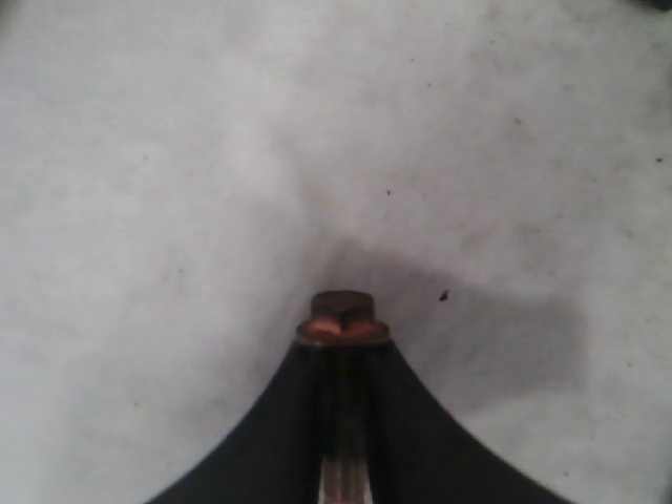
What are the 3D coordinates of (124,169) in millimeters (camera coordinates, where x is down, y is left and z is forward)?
(-15, 52, 129)

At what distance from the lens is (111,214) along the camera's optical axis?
0.129 metres

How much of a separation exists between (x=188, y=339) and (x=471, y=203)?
0.080m

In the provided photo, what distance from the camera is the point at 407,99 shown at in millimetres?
131

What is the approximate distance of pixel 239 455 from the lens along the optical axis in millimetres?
72

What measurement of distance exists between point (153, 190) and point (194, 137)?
0.055ft

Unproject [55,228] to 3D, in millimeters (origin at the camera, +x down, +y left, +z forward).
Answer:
(0, 69, 129)

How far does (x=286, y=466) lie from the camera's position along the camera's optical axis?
0.225 ft

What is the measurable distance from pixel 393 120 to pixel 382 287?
1.67 inches

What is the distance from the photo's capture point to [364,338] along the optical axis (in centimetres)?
10.8

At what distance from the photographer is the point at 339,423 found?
0.107 m

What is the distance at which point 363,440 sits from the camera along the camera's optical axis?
108 mm

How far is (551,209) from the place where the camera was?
13.4cm

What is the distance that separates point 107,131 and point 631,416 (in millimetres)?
153

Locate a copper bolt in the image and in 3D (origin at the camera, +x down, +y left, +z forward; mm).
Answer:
(343,316), at (18, -1, 109)
